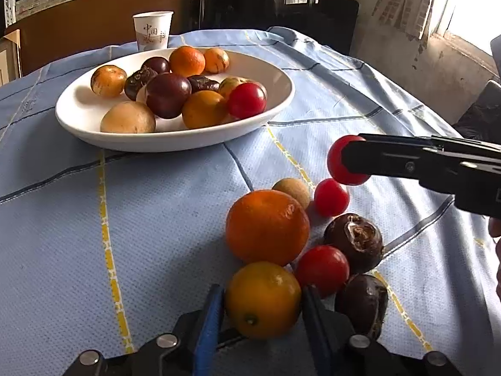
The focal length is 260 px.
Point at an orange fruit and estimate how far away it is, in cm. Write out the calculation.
Location: (267, 224)
Edge pixels: (226, 223), (308, 230)
Size in pixels = √((308 − 226)² + (230 − 223)²) = 82 px
Physical size ≈ 4.3 cm
Distance from the camera = focal length × physical size / size in pixels = 260 × 4.3 / 82 = 13.6 cm
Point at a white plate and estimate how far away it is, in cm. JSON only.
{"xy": [79, 110], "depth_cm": 20.4}
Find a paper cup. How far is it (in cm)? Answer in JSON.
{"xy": [153, 25], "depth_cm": 31.5}
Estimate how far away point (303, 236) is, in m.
0.136
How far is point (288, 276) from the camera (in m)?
0.117
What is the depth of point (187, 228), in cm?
16.2
